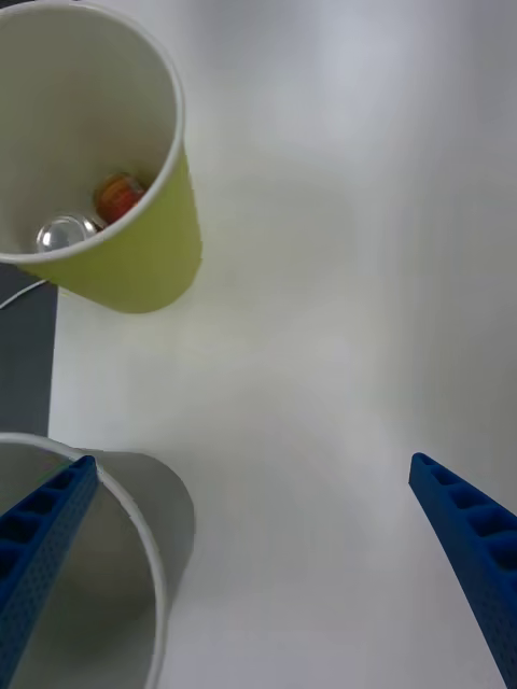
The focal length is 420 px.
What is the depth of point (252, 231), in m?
0.53
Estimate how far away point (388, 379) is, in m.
0.48
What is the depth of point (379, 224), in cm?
52.6
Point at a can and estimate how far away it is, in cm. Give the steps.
Pixel: (117, 196)
Edge pixels: (97, 212), (136, 181)
Size in pixels = √((136 - 97)² + (212 - 181)²) = 50 px
True size ≈ 5.7 cm
Distance = focal length · true size / size in pixels = 420 · 5.7 / 50 = 47.9 cm
